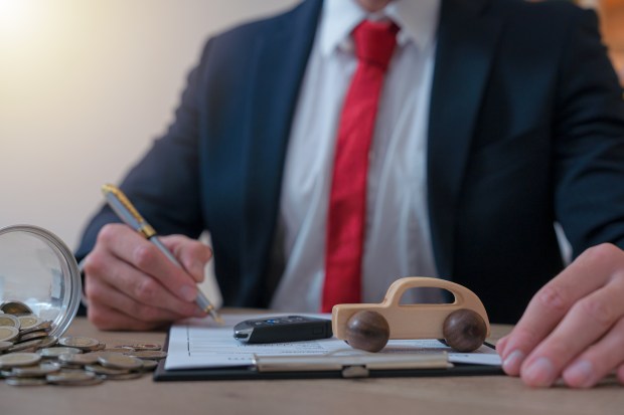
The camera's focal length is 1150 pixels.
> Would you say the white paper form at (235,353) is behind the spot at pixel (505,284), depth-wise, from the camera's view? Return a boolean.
false
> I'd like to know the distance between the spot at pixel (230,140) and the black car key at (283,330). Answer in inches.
18.6 inches
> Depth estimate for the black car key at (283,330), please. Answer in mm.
779 millimeters
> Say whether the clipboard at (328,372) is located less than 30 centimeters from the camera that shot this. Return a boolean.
false
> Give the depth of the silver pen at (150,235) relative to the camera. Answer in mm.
923 millimeters
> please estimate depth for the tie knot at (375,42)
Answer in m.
1.179 meters
